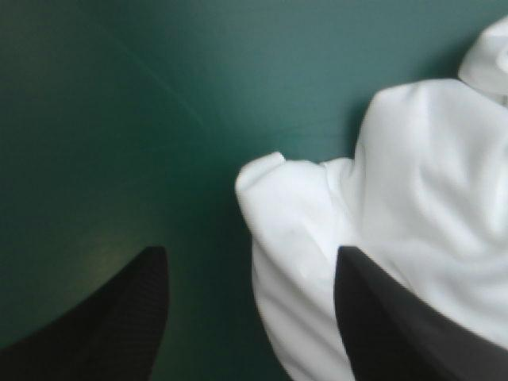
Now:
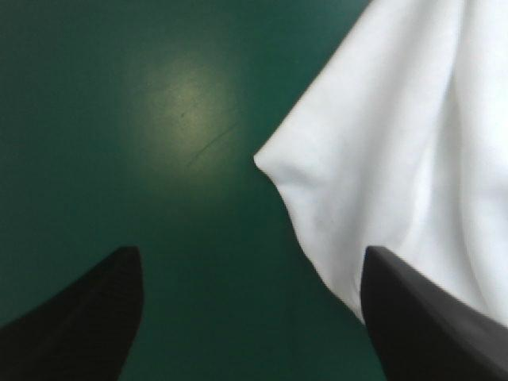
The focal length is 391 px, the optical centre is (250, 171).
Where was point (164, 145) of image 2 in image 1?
out of view
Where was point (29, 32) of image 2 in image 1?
out of view
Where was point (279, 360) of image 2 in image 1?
out of view
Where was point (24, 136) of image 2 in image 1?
out of view
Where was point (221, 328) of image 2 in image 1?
out of view
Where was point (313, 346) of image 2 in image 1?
out of view
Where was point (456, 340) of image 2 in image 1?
on the gripper
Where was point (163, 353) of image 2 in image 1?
out of view
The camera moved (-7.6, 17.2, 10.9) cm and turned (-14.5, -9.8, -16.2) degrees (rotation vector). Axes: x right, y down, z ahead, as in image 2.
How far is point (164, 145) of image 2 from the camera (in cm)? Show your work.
In image 1: out of view, so can't triangulate
Depth ~ 18.3 cm
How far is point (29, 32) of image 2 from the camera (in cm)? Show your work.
In image 1: out of view, so can't triangulate
Depth ~ 18.5 cm
